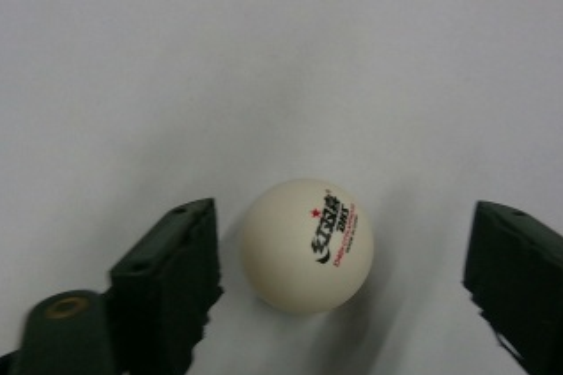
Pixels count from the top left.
Q: I'd like the distance from the camera to the white table tennis ball.
A: Roughly 3.8 in.
Q: Check whether the white table tennis ball measures more than 2 in from side to side.
A: No.
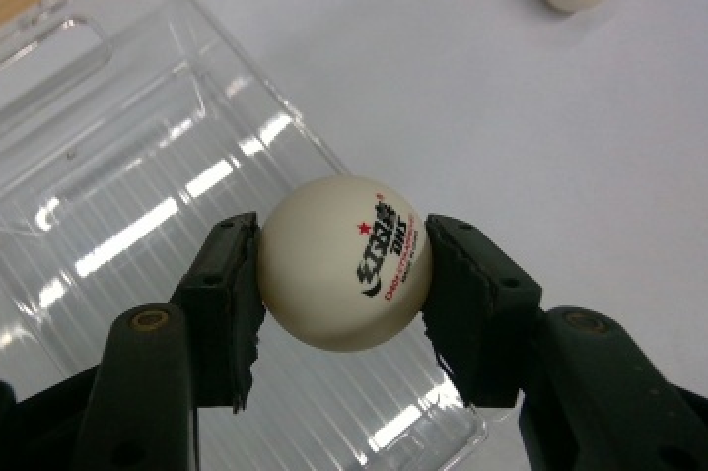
Q: I'd like the distance from the camera to the white table tennis ball at pixel (344,247).
A: Roughly 3.4 in.
